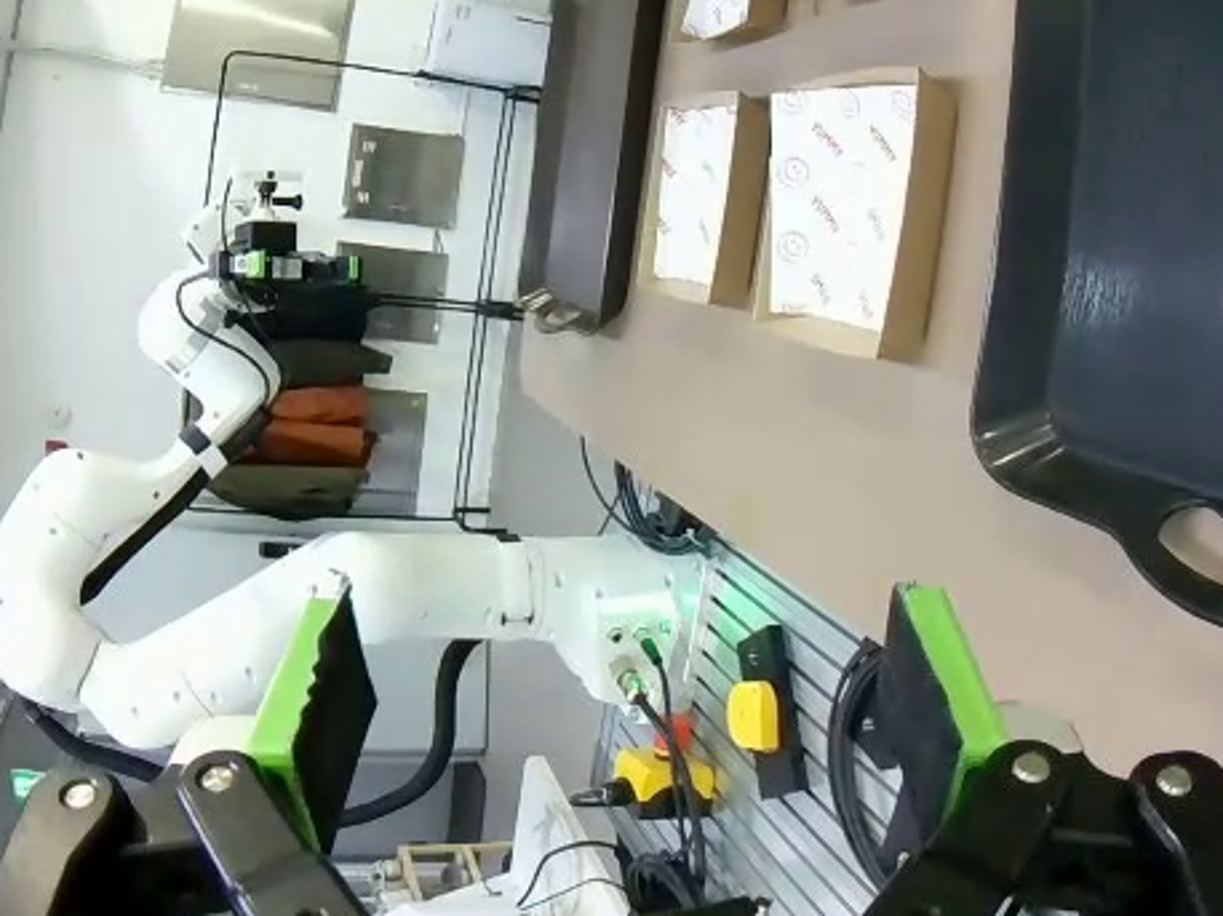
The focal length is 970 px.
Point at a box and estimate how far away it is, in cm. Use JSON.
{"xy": [893, 295], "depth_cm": 46.3}
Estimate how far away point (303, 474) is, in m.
3.937
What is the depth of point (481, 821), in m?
4.564
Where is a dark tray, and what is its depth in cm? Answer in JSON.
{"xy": [1218, 332], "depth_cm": 29.6}
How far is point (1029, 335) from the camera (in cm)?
37.8
